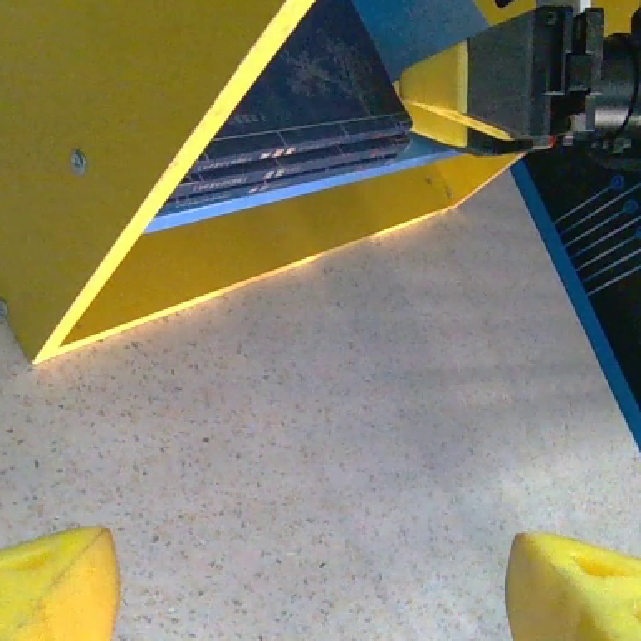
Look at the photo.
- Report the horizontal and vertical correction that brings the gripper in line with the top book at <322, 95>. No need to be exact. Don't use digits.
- Right by zero centimetres, up by three centimetres.
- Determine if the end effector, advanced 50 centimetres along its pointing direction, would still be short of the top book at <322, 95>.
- No.
